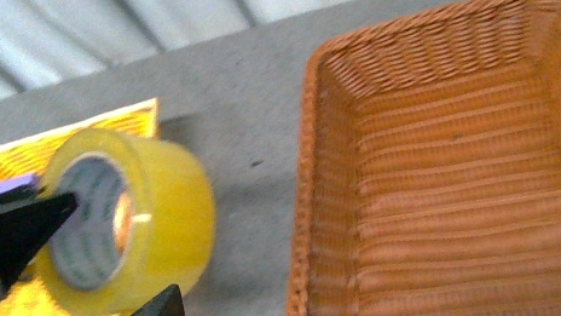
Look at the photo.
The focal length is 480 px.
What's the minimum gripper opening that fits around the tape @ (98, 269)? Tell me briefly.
Looks like 9.3 cm.
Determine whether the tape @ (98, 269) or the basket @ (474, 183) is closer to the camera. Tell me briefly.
Going with the tape.
